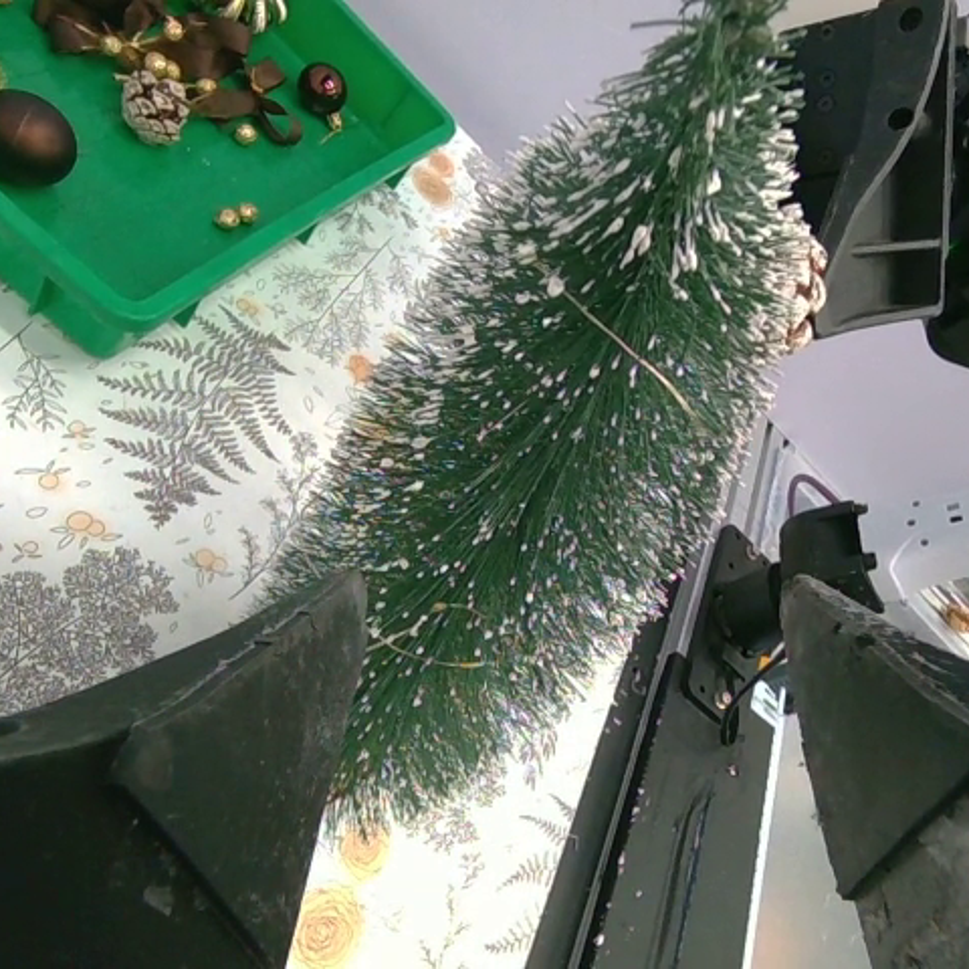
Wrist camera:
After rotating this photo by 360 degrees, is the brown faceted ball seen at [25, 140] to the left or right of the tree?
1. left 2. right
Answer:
1
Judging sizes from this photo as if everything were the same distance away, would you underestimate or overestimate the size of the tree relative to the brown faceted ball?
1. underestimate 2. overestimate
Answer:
2
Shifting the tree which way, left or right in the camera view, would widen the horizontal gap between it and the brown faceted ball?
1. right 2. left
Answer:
1
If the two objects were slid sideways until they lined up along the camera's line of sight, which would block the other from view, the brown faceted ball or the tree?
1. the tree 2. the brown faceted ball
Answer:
1
